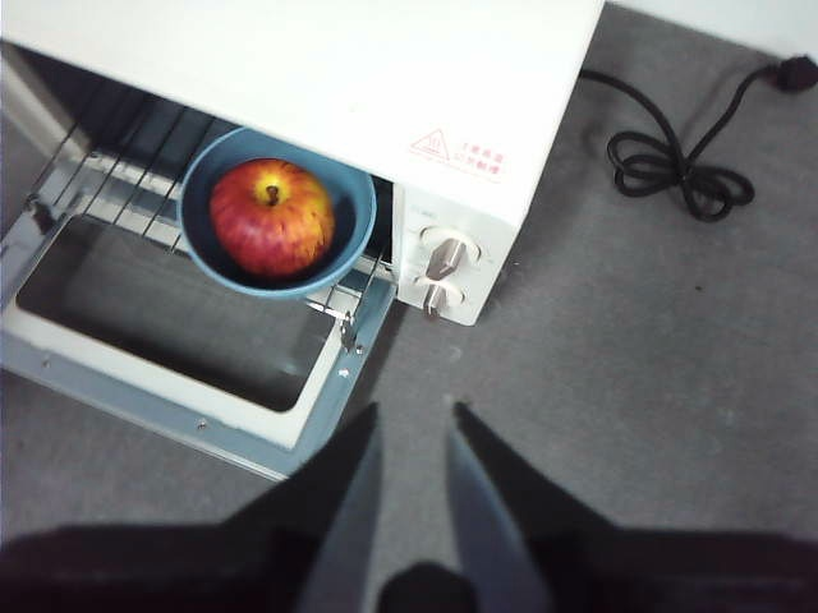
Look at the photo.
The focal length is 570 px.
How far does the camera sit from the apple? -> 33 cm
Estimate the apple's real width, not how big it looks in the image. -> 7 cm
